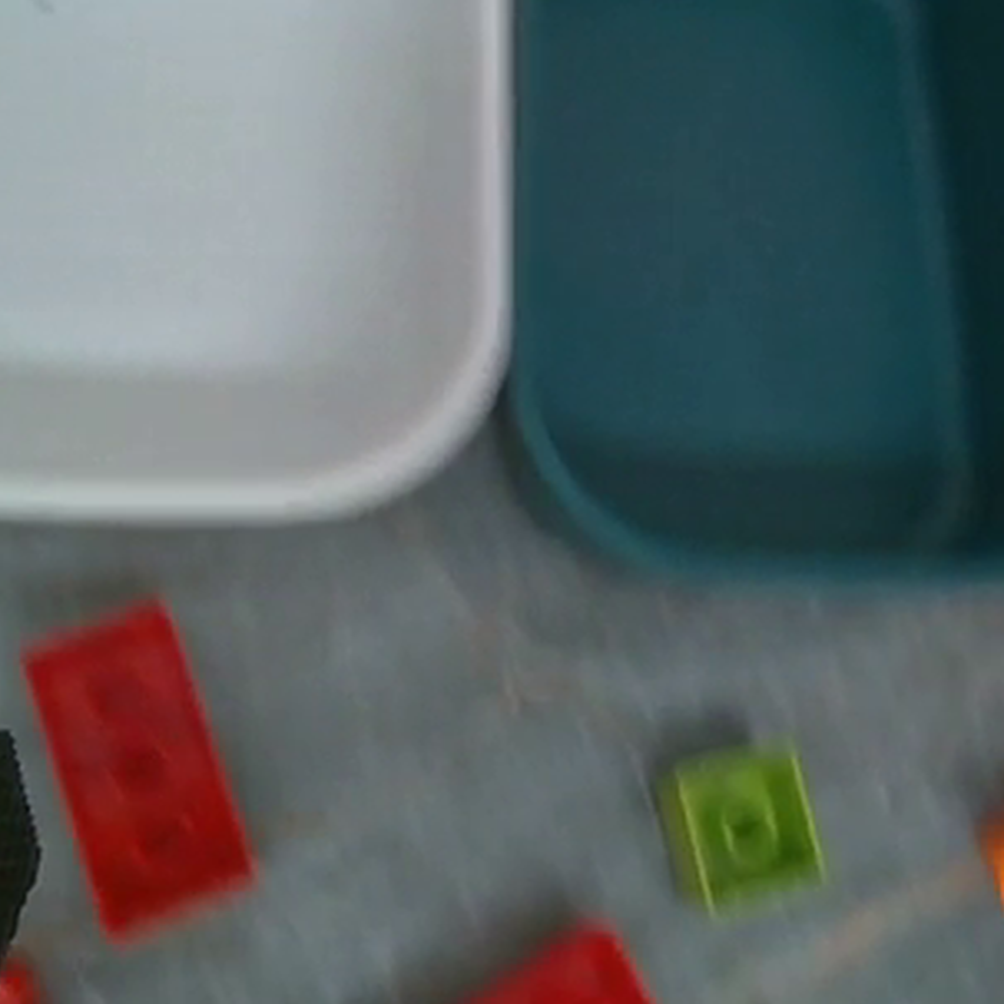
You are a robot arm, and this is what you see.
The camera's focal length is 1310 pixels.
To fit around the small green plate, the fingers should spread 36 mm.
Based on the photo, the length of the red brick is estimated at 64 mm.
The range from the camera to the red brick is 284 mm.
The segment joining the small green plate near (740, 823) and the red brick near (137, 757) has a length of 142 mm.
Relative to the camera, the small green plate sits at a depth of 319 mm.
